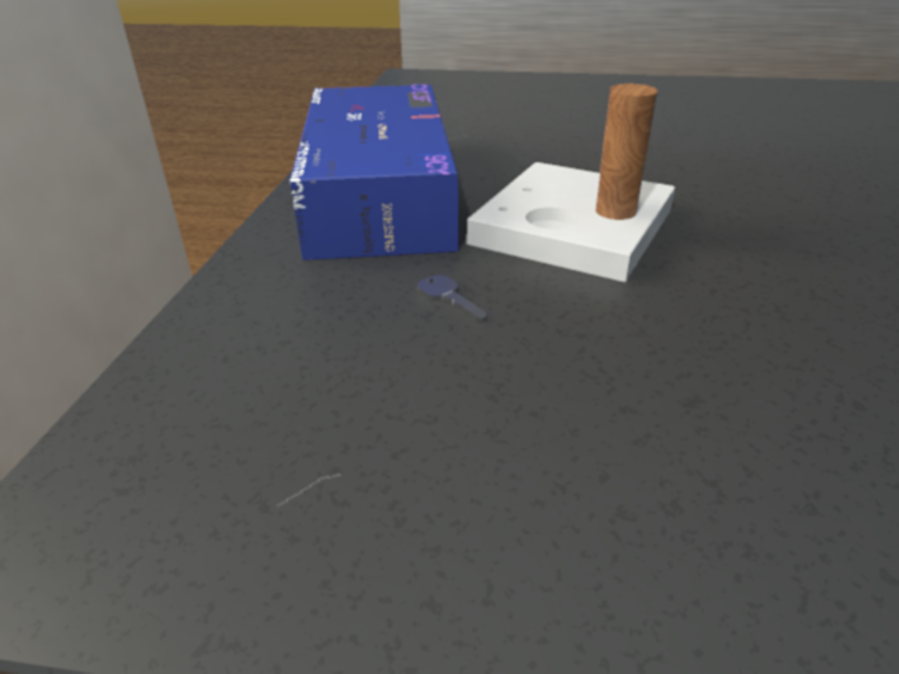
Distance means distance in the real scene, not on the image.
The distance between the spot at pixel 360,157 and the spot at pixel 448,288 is 9 centimeters.
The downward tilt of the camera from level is 35°.
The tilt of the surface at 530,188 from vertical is 89°.
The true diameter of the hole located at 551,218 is 3 centimeters.
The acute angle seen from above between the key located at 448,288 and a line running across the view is 52°.
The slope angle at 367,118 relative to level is 0°.
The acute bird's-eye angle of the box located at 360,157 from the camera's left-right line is 84°.
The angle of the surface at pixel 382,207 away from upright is 0°.
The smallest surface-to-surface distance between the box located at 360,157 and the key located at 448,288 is 3 centimeters.
